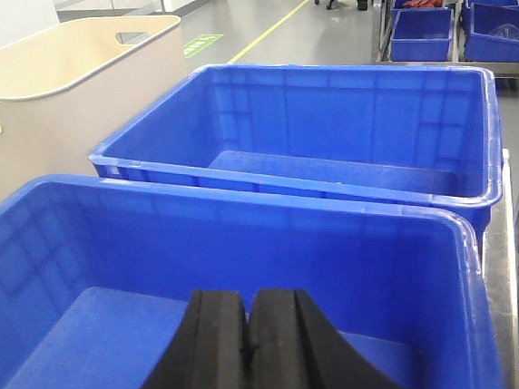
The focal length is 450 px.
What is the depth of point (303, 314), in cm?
10.1
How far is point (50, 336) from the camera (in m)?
0.490
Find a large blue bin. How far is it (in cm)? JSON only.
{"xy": [409, 135], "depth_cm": 64.8}
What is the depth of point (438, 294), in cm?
35.8
